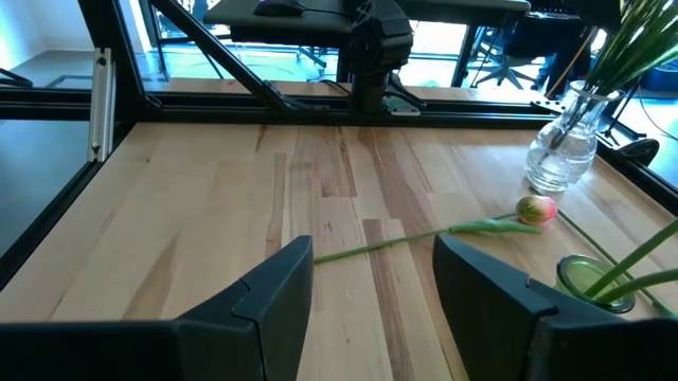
The forward distance from the fingertips along the gripper's axis to the thin stem at column 610, row 278 is 5.2 centimeters.
Distance from the claw tips to the green vase is estimated at 13.8 centimeters.
I need to move sideways to line up with the thin stem at column 610, row 278, and the move is 12.4 centimeters right.
